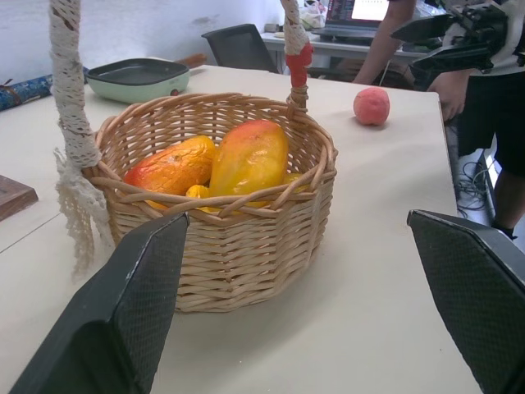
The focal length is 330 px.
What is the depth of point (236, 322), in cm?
22.8
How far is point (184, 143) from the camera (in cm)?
29.8
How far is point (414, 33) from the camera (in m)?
0.357
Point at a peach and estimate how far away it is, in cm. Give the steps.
Pixel: (371, 106)
Edges: (371, 86), (371, 125)
Apparent span = 125 - 86 = 39 px
Real span: about 6.7 cm
Depth = focal length * real span / apparent span = 330 * 6.7 / 39 = 56.7 cm
